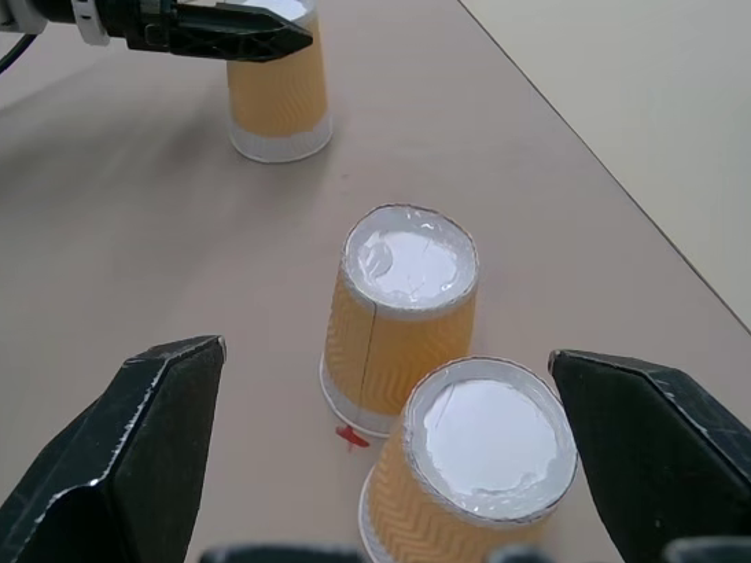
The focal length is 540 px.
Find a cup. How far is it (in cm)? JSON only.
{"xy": [404, 295], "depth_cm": 19.9}
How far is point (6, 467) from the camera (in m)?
0.244
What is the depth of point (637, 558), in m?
0.075
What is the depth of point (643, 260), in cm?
32.5
